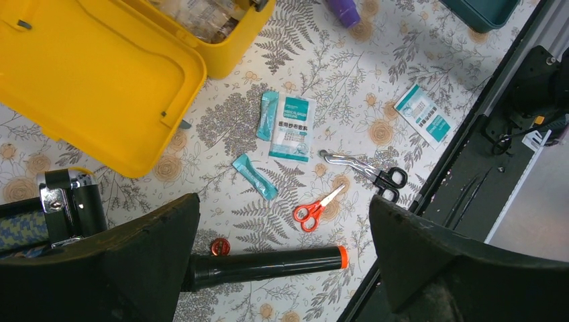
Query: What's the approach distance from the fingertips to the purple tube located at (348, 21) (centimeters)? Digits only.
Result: 36.6
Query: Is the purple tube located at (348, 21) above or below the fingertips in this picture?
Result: Above.
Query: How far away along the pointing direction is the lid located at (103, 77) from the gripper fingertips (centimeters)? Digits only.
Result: 20.3
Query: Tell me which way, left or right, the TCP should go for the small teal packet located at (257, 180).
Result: left
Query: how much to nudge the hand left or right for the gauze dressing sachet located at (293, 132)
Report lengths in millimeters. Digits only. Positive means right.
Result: +13
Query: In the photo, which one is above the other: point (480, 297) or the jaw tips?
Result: The jaw tips.
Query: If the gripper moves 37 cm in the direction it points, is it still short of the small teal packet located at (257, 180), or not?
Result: Nope.
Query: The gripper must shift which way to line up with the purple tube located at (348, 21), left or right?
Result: right
